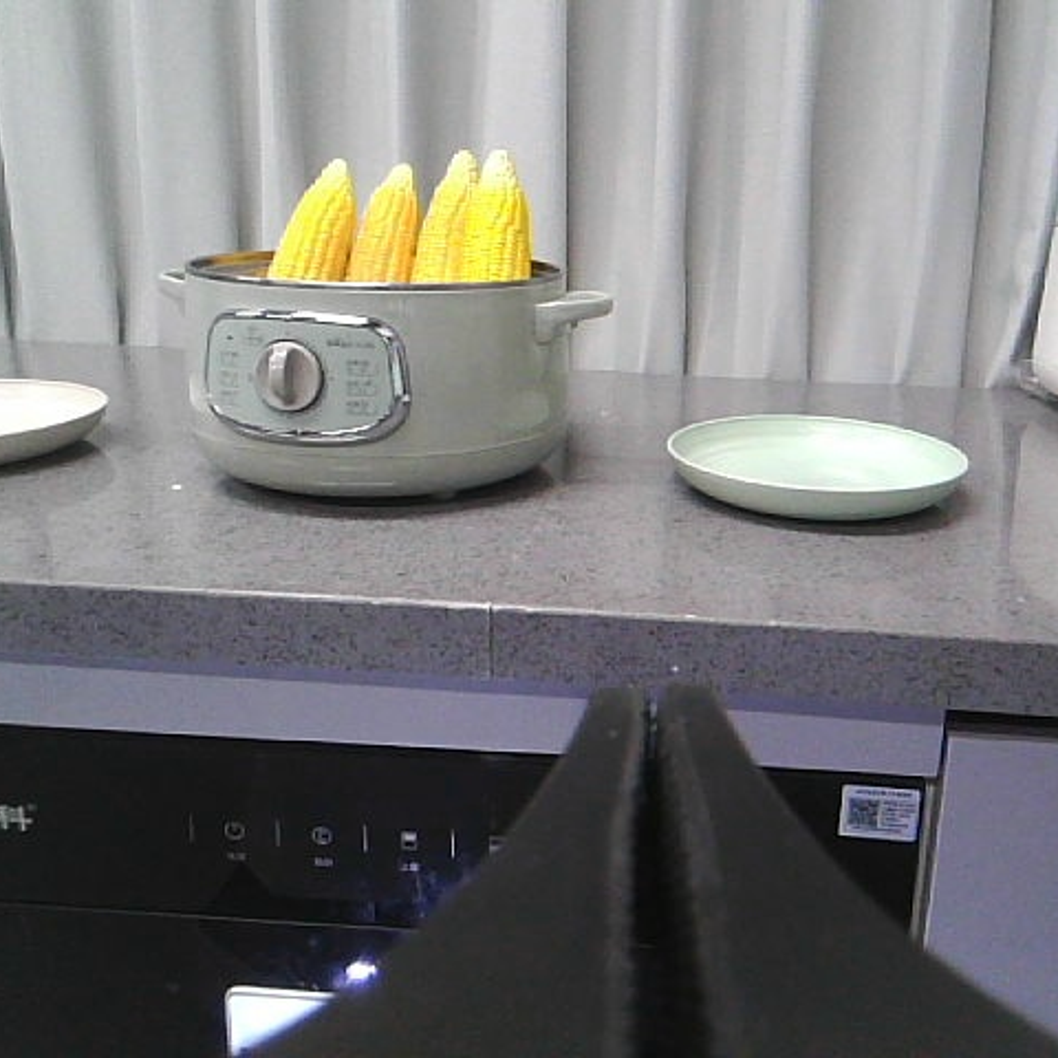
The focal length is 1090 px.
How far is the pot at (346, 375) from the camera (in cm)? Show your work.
Actual size ≈ 22.8 cm
Edges: (191, 369), (567, 384)
Apparent size = √((567 - 191)² + (384 - 369)²) = 376 px
Distance from the camera = focal length · actual size / apparent size = 1090 · 22.8 / 376 = 66.1 cm
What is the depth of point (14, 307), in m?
1.187
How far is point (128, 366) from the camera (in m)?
1.064
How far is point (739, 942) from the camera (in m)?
0.071
